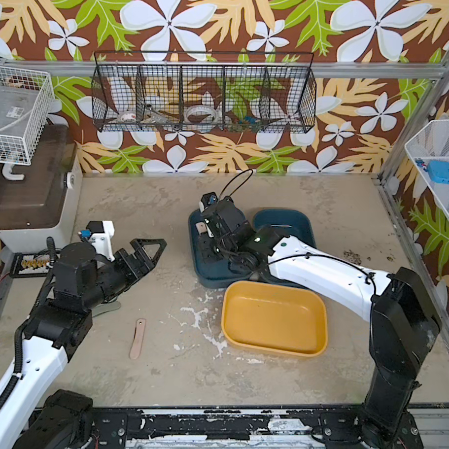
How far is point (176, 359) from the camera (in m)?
0.856
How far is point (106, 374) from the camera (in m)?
0.831
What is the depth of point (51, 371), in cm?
51.0
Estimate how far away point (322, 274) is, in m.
0.548
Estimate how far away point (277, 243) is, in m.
0.609
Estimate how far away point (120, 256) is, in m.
0.659
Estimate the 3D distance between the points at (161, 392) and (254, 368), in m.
0.218
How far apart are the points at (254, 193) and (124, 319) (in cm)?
57.3
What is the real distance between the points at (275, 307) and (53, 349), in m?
0.581
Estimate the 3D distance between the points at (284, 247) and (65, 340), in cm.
36.8
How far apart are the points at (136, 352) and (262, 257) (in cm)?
44.0
